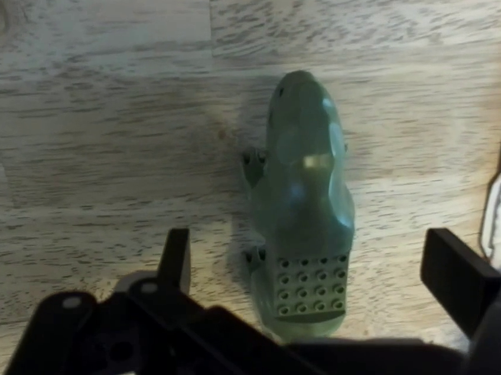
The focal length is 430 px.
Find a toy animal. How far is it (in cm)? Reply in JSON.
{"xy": [306, 198], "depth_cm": 15.6}
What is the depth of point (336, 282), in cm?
17.9
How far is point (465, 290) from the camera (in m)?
0.132
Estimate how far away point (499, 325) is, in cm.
9.2
